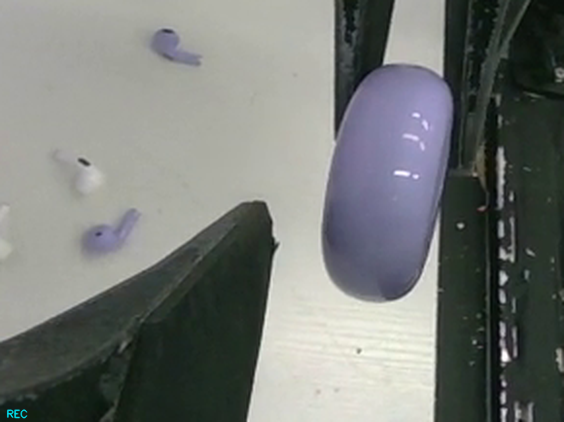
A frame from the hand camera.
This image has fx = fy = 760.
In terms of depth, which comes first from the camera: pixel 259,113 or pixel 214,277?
pixel 214,277

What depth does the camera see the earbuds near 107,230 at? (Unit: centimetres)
44.7

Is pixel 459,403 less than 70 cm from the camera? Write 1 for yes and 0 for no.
1

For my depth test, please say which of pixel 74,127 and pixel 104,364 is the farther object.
pixel 74,127

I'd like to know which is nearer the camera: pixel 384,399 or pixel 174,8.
pixel 384,399

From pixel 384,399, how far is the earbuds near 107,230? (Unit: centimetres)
18.1

